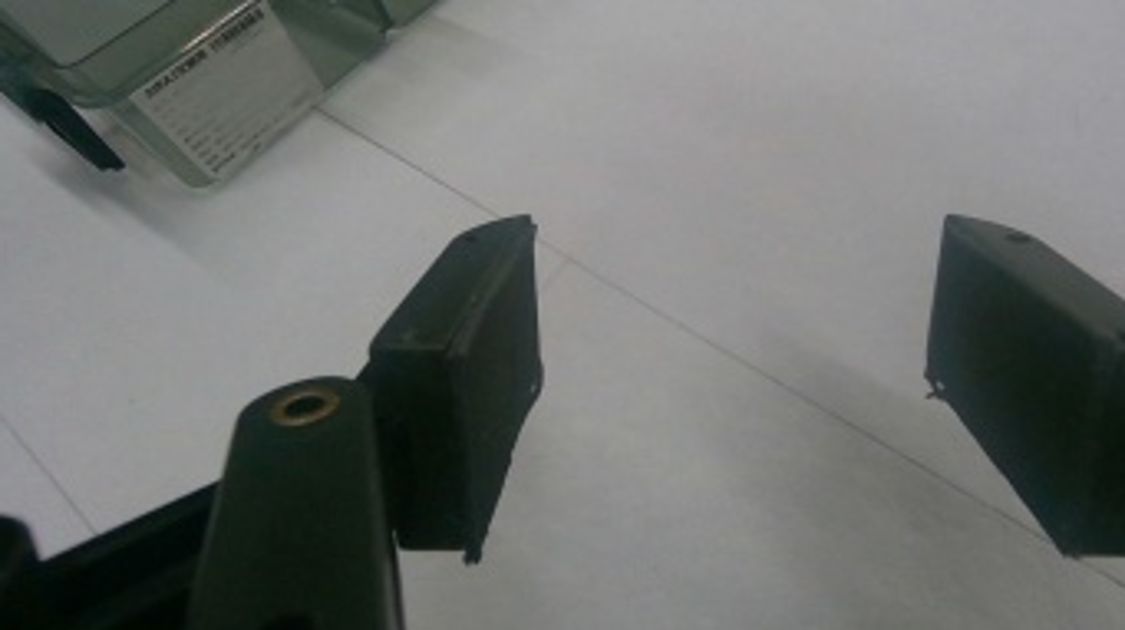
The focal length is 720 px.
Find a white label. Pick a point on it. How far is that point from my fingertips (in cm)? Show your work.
Where the fingertips would meet: at (725, 278), depth ≈ 11.2 cm
White label: at (216, 90), depth ≈ 15.9 cm
Forward = object depth - fingertip depth = 15.9 - 11.2 = 4.7 cm
Right of the fingertips ≈ -11.0 cm
Down from the fingertips ≈ -3.9 cm
Straight-line distance = √(forward² + right² + down²) = √(4.7² + (-11.0)² + (-3.9)²) = 12.6 cm
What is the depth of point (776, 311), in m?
0.140
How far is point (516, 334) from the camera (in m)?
0.084
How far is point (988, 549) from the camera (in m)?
0.113
